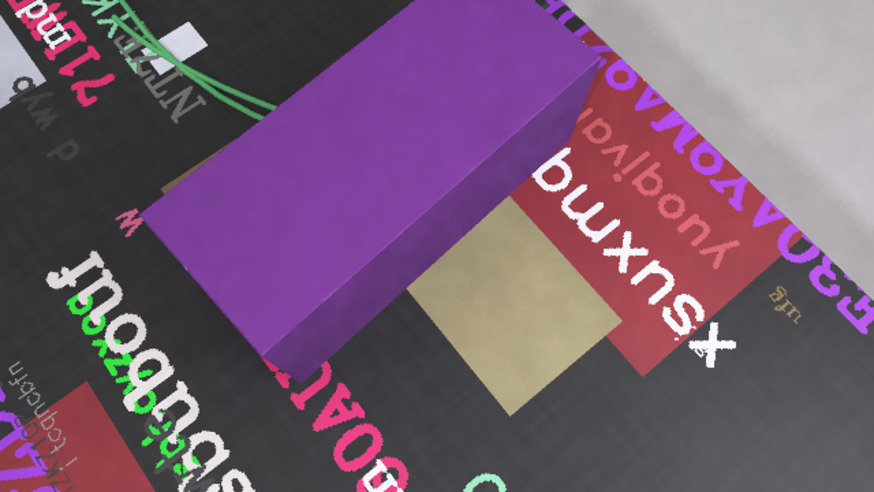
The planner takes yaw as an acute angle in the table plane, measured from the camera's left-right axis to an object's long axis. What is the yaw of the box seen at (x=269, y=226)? ~44°
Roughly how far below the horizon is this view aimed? ~71°
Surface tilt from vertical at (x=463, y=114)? ~90°
